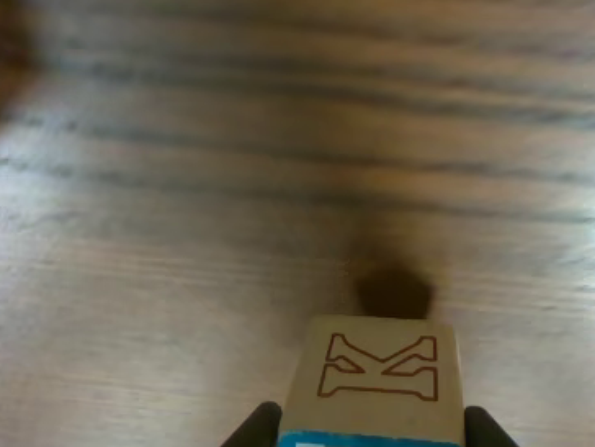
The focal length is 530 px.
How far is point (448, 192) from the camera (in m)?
0.092
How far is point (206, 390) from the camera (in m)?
0.141
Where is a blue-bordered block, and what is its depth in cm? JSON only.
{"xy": [371, 426], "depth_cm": 8.4}
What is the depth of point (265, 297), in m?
0.115
